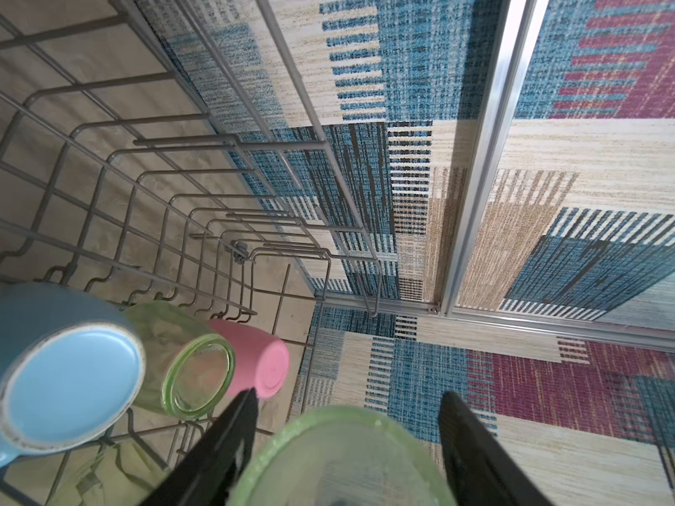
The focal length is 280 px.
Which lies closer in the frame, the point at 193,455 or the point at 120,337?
the point at 193,455

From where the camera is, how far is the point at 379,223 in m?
0.567

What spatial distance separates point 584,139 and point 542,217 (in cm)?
14.3

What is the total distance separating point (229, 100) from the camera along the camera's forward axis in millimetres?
398

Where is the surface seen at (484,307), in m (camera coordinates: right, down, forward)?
(0.394, 0.135, 0.746)

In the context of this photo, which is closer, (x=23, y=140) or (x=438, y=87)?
(x=23, y=140)

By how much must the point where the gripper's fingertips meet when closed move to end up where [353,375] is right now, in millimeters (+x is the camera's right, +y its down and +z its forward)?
(41, 266, 692)

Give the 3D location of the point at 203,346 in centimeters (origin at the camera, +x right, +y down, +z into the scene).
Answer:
(-10.9, 7.1, 23.7)

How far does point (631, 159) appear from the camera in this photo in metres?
0.329

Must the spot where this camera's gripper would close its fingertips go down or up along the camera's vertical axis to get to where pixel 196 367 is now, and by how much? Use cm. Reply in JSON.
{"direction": "down", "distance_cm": 3.8}

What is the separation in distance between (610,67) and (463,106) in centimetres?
13.6

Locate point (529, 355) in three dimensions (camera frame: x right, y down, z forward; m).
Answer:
(0.490, 0.243, 0.711)

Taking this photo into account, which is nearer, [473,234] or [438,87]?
[438,87]

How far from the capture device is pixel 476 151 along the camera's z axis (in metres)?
0.335

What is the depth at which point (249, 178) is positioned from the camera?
51.2 centimetres

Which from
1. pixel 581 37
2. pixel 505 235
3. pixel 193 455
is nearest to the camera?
pixel 193 455

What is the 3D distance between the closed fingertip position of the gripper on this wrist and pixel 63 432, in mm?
149

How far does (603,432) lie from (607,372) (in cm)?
12.8

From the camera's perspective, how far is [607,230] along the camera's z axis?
0.429 metres

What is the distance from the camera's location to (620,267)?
0.493 m

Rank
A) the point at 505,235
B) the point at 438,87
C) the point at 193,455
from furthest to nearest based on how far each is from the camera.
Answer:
the point at 505,235, the point at 438,87, the point at 193,455

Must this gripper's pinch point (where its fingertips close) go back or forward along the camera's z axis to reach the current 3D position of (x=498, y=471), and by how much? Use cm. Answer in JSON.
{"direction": "back", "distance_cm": 2.9}

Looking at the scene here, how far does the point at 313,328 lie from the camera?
88.1 centimetres

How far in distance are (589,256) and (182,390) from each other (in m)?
0.633

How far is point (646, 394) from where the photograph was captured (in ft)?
2.039

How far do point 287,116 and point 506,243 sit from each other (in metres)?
0.434

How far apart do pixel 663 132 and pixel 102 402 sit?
544 millimetres
